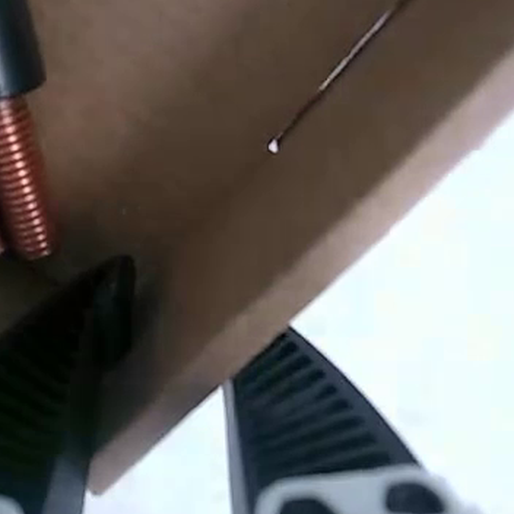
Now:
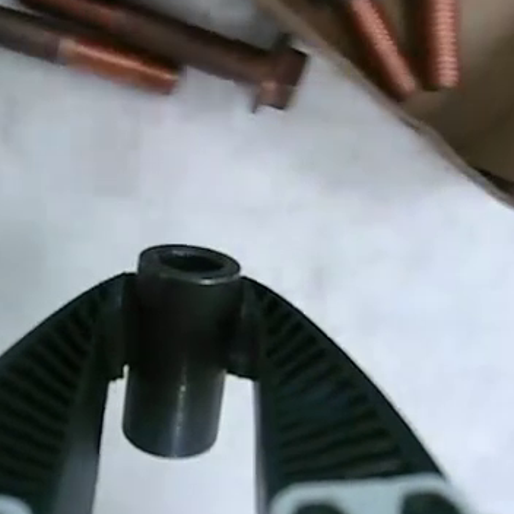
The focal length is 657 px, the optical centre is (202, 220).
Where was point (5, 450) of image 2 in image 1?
on the gripper
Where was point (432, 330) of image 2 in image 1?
[159, 504]
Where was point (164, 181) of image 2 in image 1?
out of view
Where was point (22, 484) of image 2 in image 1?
on the gripper
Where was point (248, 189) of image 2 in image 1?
out of view
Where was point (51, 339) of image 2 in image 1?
on the gripper
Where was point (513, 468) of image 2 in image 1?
out of view
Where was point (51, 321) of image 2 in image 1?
on the gripper
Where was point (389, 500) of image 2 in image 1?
on the gripper
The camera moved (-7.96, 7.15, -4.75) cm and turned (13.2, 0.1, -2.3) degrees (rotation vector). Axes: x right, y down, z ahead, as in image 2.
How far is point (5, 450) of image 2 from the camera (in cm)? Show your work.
In image 1: it moves with the camera, so can't triangulate
Depth by eye: about 8.9 cm
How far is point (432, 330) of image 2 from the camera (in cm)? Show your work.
In image 1: (159, 504)
Lens distortion: small
Without the rotation = (159, 504) rotated by (-13.2, -0.1, 2.3) degrees = (135, 705)
Shift in y = 705 - 330 = 375 px
Pixels from centre = 705 - 220 = 485 px
Depth = (focal length * move down - pixels from centre * move ahead) / shift = (657 * 7.15 - 485 * (-4.75)) / 375 = (4697.55 - (-2303.75)) / 375 = 7001.3 / 375 = 18.7 cm
